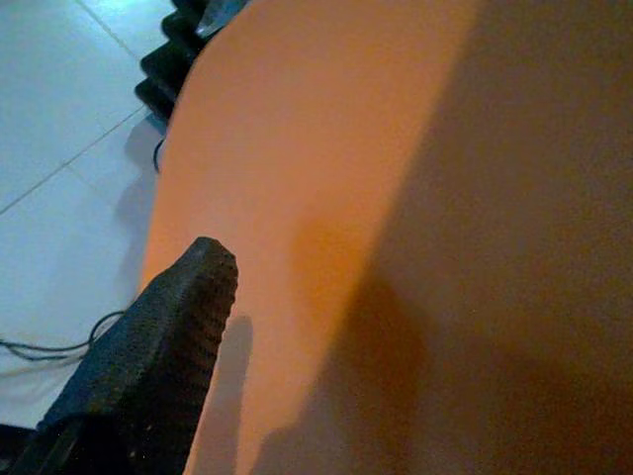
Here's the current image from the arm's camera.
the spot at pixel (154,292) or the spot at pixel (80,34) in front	the spot at pixel (154,292)
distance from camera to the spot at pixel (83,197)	28.9 in
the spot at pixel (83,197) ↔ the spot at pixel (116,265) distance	5.6 in
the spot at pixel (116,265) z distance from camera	29.0 in
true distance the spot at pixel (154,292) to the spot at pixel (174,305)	0.3 in
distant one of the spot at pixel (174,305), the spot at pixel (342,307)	the spot at pixel (342,307)
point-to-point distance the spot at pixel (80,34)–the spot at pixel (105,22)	2.2 in
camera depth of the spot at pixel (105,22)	32.0 in
